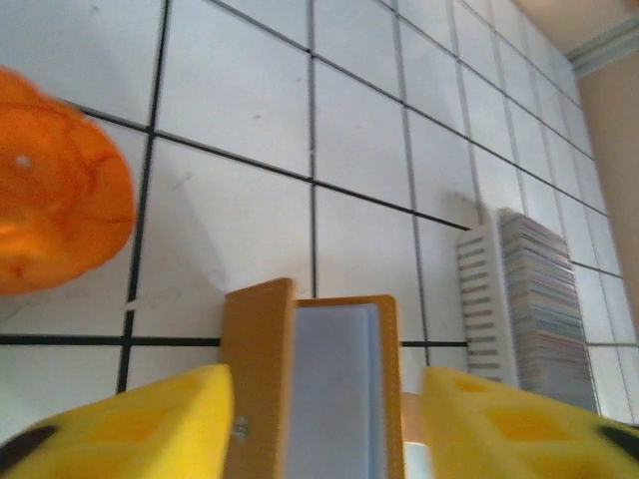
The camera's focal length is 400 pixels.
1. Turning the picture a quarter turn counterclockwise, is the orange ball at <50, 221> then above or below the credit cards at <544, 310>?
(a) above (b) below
(b)
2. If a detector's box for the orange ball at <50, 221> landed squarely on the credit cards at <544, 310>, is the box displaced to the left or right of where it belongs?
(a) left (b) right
(b)
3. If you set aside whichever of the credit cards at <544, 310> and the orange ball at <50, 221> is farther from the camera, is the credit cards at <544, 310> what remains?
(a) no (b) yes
(a)
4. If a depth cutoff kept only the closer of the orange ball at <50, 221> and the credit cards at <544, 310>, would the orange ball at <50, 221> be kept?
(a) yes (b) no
(a)
